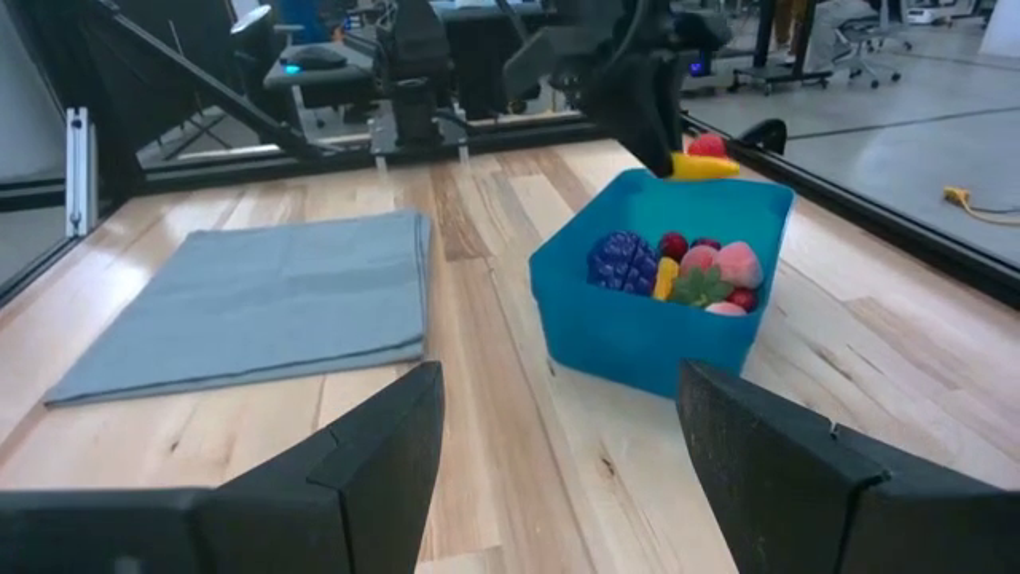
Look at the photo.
the pink ball at (738, 263) grasp width = 2.7 cm
larger camera distance the grey cloth at (284, 302) or the pink ball at (738, 263) = the grey cloth
Euclidean distance the grey cloth at (284, 302) to the pink ball at (738, 263) = 32.8 cm
